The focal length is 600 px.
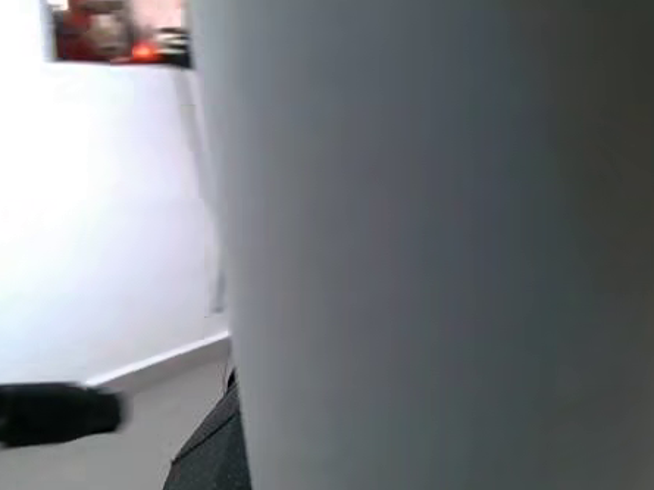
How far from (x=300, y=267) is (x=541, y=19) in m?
0.030

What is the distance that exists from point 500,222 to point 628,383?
1.8 centimetres

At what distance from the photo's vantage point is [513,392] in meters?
0.052

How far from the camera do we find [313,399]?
0.058 meters

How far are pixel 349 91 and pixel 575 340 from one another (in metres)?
0.030

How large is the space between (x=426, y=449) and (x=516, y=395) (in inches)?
0.40

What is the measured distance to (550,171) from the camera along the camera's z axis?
0.050 meters

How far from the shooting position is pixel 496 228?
51 mm

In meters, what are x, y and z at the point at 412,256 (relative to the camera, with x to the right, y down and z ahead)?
(0.008, 0.001, 0.053)

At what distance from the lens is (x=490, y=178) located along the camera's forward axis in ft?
0.167

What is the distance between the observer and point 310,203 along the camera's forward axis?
5.6 centimetres

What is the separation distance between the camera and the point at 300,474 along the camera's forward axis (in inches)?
2.39

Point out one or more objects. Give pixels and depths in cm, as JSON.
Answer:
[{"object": "leg", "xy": [487, 271], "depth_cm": 5.2}]

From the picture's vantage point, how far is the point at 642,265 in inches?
1.95

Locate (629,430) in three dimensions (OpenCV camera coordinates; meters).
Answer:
(0.027, 0.017, 0.051)
